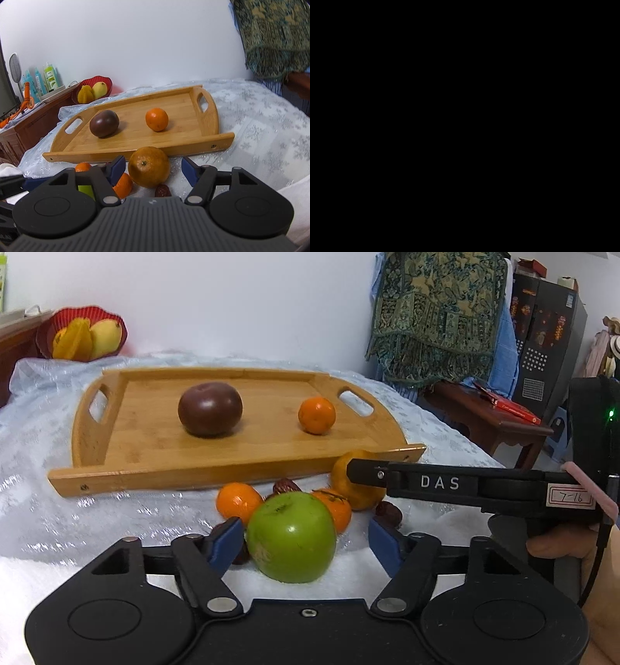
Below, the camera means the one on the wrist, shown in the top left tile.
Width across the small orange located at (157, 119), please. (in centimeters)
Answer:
4.0
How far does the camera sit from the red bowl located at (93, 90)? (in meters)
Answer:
0.609
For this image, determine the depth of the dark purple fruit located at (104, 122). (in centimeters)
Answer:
27.5
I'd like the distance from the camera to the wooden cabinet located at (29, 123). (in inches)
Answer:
16.3
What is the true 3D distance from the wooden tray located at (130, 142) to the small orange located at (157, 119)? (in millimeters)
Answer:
64
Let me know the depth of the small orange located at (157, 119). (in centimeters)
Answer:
24.8
